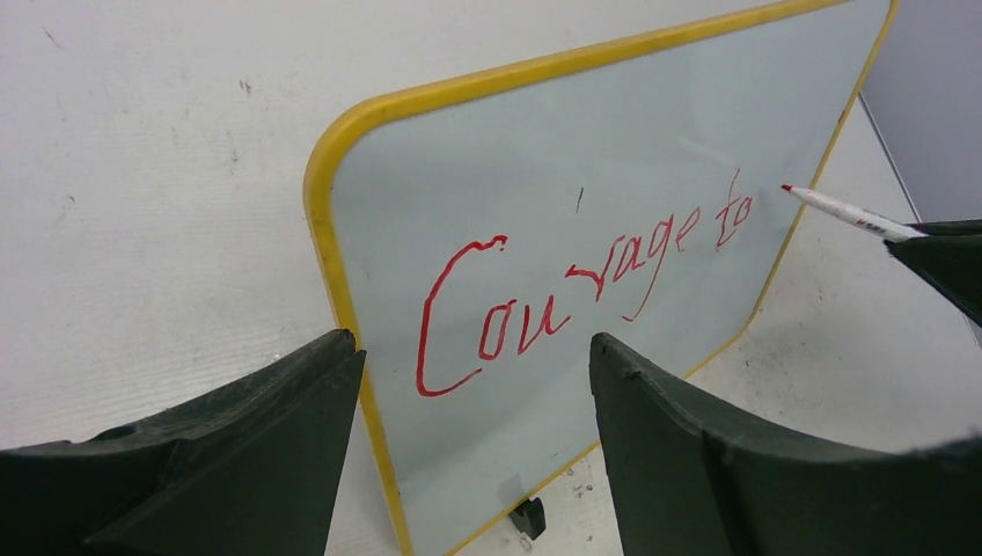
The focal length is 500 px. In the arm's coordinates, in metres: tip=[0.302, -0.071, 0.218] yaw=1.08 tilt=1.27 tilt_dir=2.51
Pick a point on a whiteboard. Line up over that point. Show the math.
Whiteboard: at (547, 203)
Spot straight below the gripper: (426, 368)
Error right in the picture ≈ 0.032 m
Error up in the picture ≈ 0.058 m
Picture right, in the arm's axes = (cos(yaw), sin(yaw)) = (cos(1.08), sin(1.08)) = (0.471, 0.882)
Picture up, in the arm's axes = (-sin(yaw), cos(yaw)) = (-0.882, 0.471)
Move = error right × picture right + error up × picture up = 0.032 × (0.471, 0.882) + 0.058 × (-0.882, 0.471) = (-0.036, 0.056) m
Target = tip + move = (0.302, -0.071) + (-0.036, 0.056) = (0.266, -0.015) m
Distance to move = √((-0.036)² + 0.056²) = 0.067 m
Lined up before the move (within 0.02 m)? 0.067 ≥ 0.02, so no
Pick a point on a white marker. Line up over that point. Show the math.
White marker: at (878, 225)
Spot straight below the gripper: (426, 368)
Error right in the picture ≈ 0.244 m
Error up in the picture ≈ 0.092 m
Picture right, in the arm's axes = (cos(yaw), sin(yaw)) = (cos(1.08), sin(1.08)) = (0.471, 0.882)
Picture up, in the arm's axes = (-sin(yaw), cos(yaw)) = (-0.882, 0.471)
Move = error right × picture right + error up × picture up = 0.244 × (0.471, 0.882) + 0.092 × (-0.882, 0.471) = (0.034, 0.259) m
Target = tip + move = (0.302, -0.071) + (0.034, 0.259) = (0.336, 0.188) m
Distance to move = √(0.034² + 0.259²) = 0.261 m
Lined up before the move (within 0.02 m)? 0.261 ≥ 0.02, so no
